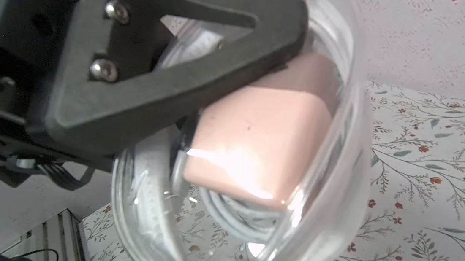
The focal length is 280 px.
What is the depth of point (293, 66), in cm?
9.3
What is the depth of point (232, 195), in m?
0.088
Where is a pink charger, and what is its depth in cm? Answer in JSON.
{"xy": [261, 130], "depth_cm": 8.7}
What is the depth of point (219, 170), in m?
0.089
